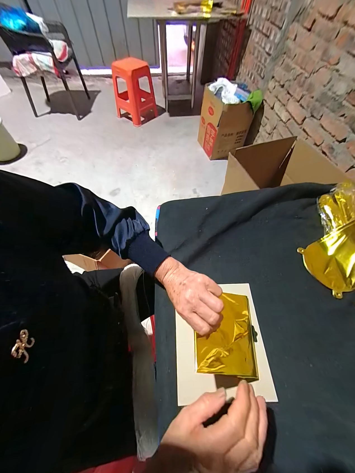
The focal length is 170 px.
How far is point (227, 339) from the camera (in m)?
0.292
